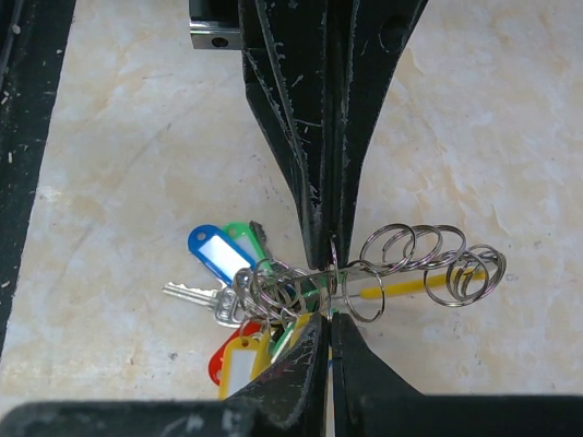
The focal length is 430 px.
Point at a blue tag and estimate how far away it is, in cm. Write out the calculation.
Position in the image: (210, 245)
Opposite edges: (206, 267), (231, 240)
Size in pixels = √((231 - 206)² + (267 - 240)²) = 37 px
Physical size ≈ 2.1 cm
Distance = focal length · physical size / size in pixels = 430 · 2.1 / 37 = 24.4 cm
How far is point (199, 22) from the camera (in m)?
0.150
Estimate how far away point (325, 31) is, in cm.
10.9
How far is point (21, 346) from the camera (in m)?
0.224
